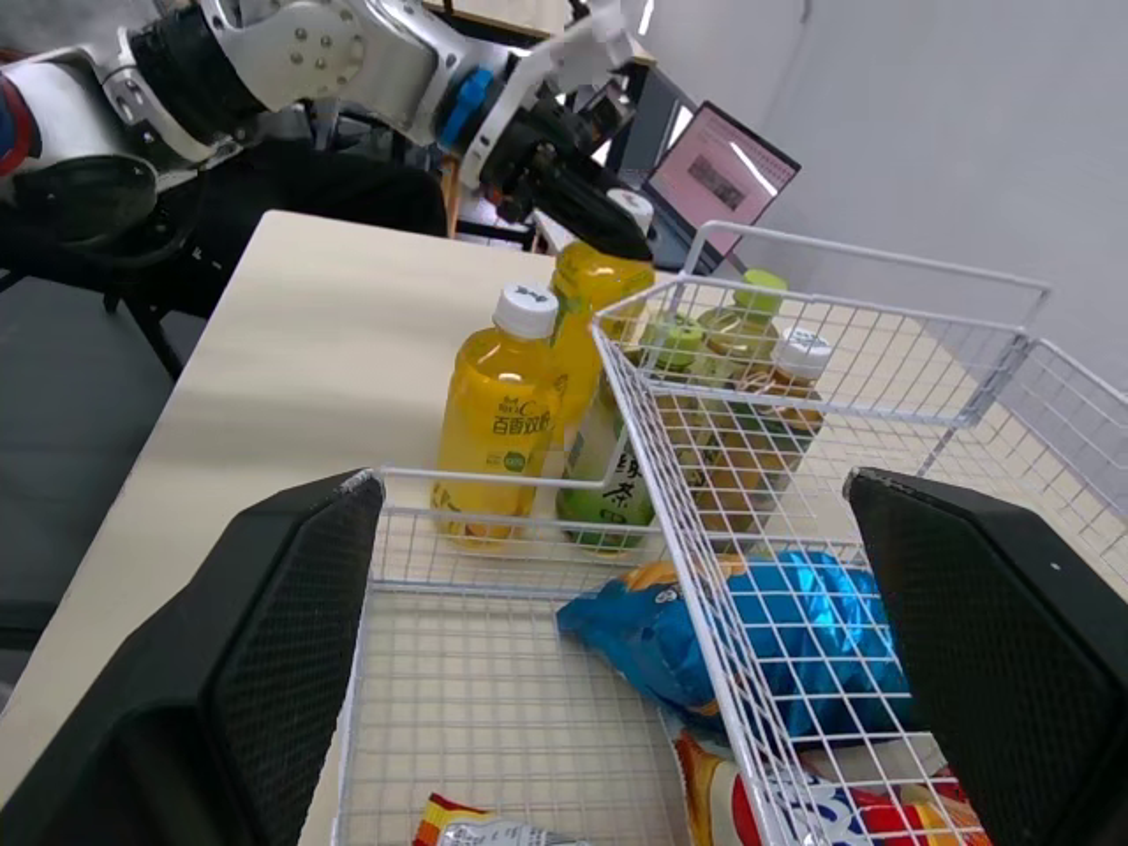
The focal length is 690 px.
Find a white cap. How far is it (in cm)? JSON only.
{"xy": [526, 309], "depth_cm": 32.0}
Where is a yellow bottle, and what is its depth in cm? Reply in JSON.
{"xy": [503, 400], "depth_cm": 33.8}
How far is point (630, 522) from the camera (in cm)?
39.1
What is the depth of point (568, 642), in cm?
35.8
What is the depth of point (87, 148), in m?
0.309
